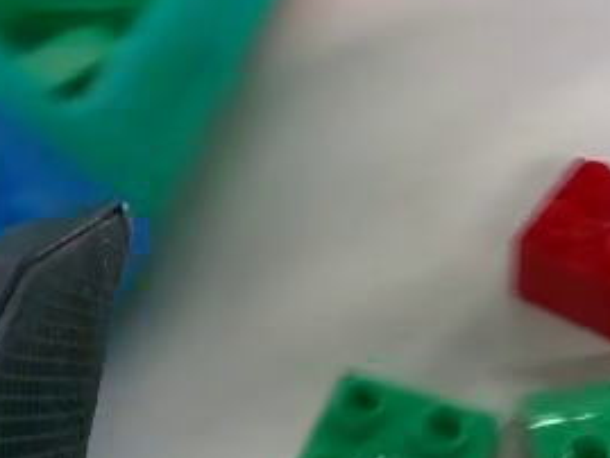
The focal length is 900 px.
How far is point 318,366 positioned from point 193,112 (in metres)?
0.069

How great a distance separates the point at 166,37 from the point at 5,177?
0.055m

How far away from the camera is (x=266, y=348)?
20.5 centimetres

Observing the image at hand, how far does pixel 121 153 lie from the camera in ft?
0.644

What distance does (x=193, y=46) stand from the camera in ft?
0.725

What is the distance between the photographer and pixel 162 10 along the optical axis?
213mm

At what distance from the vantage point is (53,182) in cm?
18.3

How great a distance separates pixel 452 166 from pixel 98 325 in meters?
0.156

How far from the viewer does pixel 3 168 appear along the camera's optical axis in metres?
0.177

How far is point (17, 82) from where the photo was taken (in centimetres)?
18.0

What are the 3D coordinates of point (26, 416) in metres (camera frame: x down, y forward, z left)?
(0.015, 0.074, 0.022)

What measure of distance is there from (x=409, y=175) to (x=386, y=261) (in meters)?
0.030

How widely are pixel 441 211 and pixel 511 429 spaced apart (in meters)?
0.065

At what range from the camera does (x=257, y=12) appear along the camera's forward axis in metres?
0.246

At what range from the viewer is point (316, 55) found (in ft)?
0.904

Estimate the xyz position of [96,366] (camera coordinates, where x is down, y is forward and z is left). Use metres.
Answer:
(0.014, 0.093, 0.021)

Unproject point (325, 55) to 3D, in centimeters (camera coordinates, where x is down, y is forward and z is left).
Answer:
(-5.4, 27.5, -0.7)
